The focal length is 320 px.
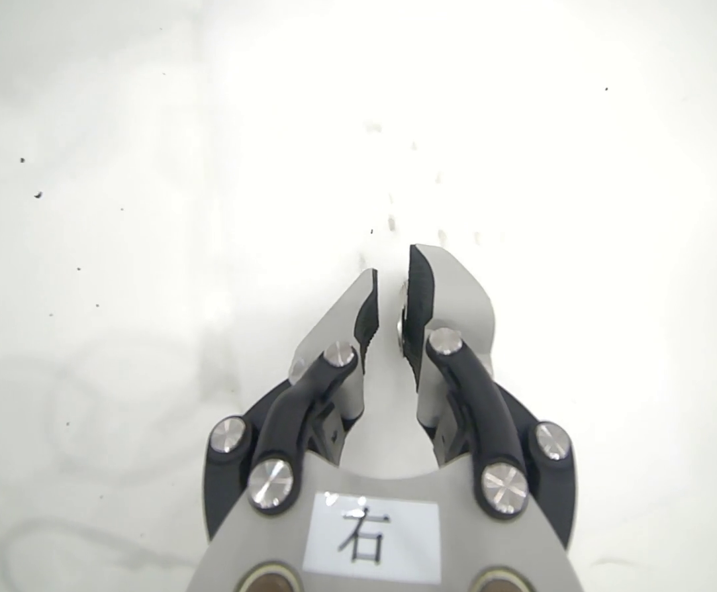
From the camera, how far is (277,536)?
0.06 metres

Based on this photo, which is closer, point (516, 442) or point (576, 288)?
point (516, 442)

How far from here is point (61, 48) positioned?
0.502 ft

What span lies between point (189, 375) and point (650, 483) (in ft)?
0.71

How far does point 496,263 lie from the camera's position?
0.473 feet

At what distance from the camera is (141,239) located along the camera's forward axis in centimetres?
14.5

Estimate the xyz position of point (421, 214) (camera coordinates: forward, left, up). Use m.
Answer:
(0.145, -0.031, 0.039)

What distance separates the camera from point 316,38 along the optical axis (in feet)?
0.50

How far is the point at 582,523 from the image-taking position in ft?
0.45

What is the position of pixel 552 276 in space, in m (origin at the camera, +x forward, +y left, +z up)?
(0.144, -0.094, 0.009)

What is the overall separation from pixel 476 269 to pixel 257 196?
107 mm

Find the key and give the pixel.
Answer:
(407, 314)

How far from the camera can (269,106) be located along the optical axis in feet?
0.49

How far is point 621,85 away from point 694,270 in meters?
0.11

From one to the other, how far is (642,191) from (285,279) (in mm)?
188

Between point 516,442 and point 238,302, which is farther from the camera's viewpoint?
point 238,302

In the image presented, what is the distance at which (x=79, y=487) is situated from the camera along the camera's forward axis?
0.14 m

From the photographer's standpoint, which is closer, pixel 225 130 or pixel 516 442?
pixel 516 442
